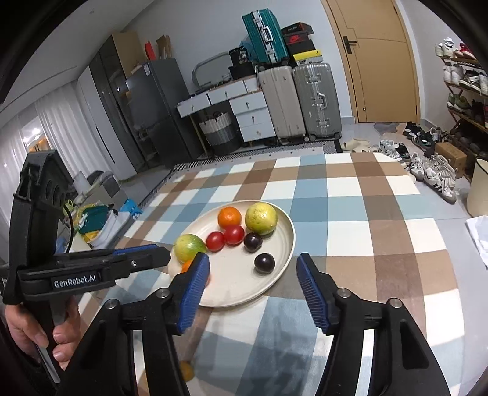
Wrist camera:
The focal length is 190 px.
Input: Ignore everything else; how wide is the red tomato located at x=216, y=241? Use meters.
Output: 0.028
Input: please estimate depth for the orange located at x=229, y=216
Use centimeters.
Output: 27.5
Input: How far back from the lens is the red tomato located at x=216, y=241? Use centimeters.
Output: 25.6
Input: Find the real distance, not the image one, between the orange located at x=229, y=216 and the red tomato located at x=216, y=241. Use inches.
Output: 1.7
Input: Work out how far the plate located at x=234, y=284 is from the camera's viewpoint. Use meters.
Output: 0.215
